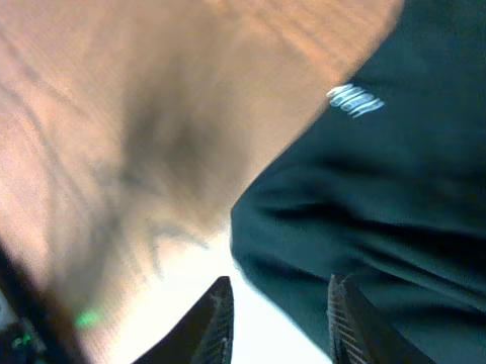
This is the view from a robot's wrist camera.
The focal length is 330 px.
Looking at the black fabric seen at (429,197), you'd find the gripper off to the left in this shot.
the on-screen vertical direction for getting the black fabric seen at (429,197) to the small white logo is up
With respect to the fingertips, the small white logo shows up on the right side of the frame.
